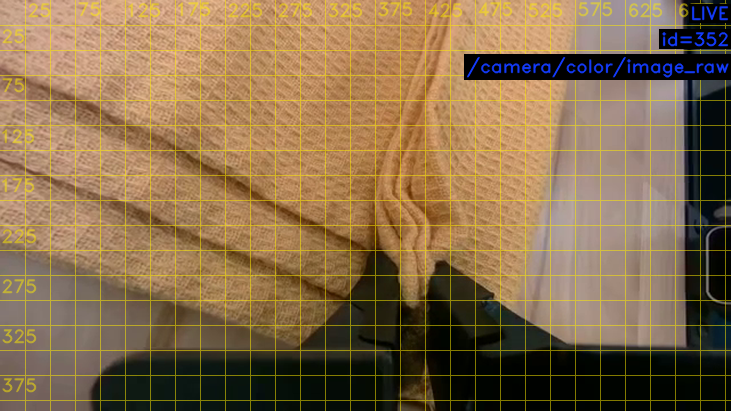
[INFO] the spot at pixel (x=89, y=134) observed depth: 3.2 inches
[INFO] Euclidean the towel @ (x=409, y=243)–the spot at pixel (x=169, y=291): 2.3 inches
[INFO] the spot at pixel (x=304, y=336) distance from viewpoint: 3.8 inches
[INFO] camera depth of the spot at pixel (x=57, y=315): 3.0 inches
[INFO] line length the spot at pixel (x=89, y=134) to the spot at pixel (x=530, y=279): 5.9 inches
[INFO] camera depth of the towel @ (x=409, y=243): 3.9 inches
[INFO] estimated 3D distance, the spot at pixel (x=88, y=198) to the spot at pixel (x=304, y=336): 2.3 inches
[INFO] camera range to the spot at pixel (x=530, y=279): 5.8 inches
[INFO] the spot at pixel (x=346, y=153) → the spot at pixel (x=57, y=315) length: 3.1 inches
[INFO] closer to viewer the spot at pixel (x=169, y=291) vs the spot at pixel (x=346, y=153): the spot at pixel (x=169, y=291)
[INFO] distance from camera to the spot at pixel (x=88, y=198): 3.1 inches
